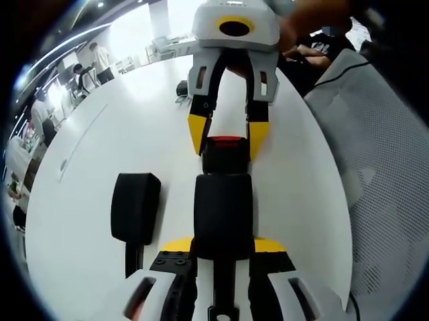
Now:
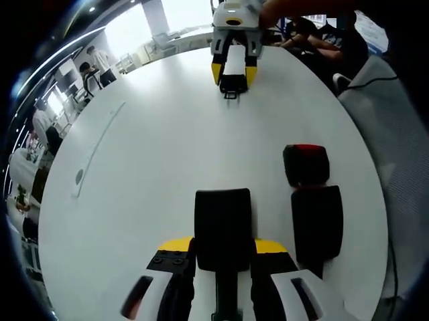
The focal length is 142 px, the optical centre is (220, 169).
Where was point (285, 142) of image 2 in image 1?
hidden
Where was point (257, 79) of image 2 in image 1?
hidden
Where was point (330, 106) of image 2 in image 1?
[285, 107]
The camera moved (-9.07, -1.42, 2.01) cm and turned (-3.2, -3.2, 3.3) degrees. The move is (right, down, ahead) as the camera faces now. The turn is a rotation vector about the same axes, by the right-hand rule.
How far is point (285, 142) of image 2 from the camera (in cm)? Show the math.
Same point in image 1: hidden, so can't triangulate
Estimated depth ≈ 17.5 cm
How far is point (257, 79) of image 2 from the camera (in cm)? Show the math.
Same point in image 1: hidden, so can't triangulate
Estimated depth ≈ 25.8 cm
